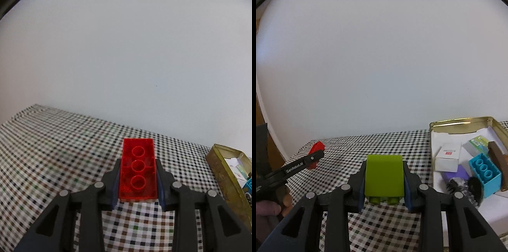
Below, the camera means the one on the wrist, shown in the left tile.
### i wonder if the red toy brick at <138, 168> is wider than 50 millimetres
Answer yes or no.
no

### Which has the larger distance to the camera, the checkered tablecloth at <54, 147> or the red toy brick at <138, 168>? Tell me briefly.
It's the checkered tablecloth.

### What is the distance between the checkered tablecloth at <54, 147> and the red toy brick at <138, 168>, measured point to point? Tell me briefly.
Just about 209 millimetres.

